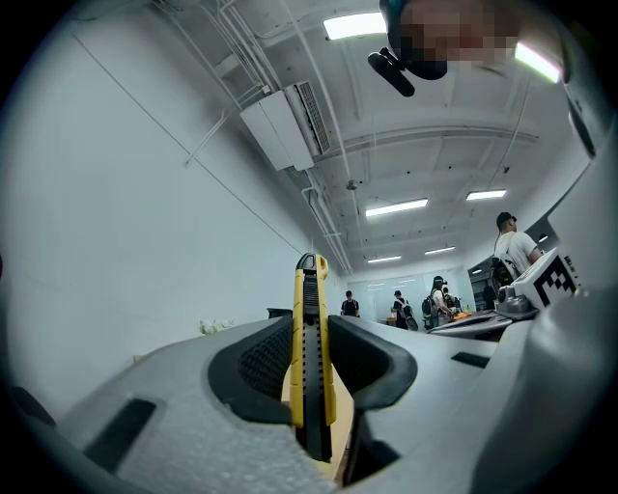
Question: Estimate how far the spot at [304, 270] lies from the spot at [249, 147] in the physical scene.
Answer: 6.9 feet

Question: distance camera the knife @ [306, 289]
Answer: 0.4 feet

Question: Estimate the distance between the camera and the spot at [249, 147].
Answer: 5.3 feet

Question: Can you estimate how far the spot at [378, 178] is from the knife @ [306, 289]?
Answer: 11.2 feet

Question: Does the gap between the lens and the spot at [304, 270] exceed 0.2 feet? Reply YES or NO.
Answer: YES

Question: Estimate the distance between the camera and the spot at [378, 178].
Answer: 9.3 feet

